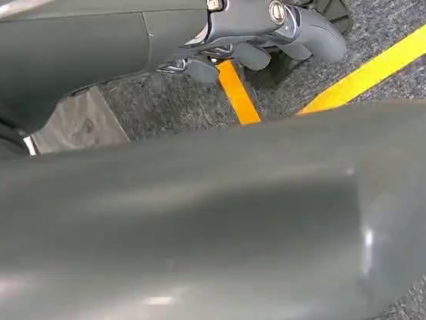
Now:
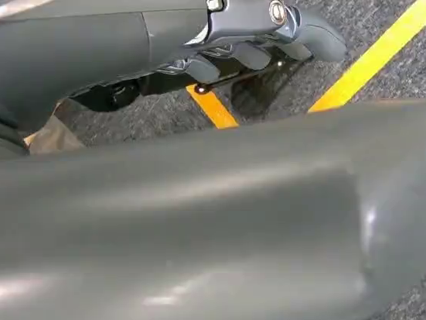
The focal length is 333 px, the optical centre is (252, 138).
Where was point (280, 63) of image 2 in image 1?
hidden
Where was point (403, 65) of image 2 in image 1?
[424, 70]
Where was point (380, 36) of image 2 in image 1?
[408, 35]
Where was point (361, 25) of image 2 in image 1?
[391, 19]
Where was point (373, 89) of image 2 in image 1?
[386, 88]
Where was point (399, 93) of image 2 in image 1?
[412, 97]
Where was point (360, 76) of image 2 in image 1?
[377, 72]
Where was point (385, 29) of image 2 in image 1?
[415, 28]
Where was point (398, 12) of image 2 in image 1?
out of view
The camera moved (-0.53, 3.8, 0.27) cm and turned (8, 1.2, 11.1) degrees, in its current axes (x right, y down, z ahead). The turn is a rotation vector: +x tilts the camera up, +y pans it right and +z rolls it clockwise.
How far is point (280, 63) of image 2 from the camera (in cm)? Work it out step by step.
Match in image 1: hidden, so can't triangulate
Depth by eye ≈ 65.5 cm
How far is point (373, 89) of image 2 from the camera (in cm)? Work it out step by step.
Match in image 1: (386, 88)
Lens distortion: small
Corrected for the turn = (386, 88) rotated by (-8, -1.2, -11.1) degrees = (369, 111)
Disparity in y = 111 − 89 = 22 px
Pixels from centre = 111 − 138 = -27 px
Depth = (focal length × move down − pixels from centre × move ahead) / disparity = (333 × 3.8 − (-27) × 0.27) / 22 = (1265.4 − (-7.29)) / 22 = 1272.69 / 22 = 57.8 cm
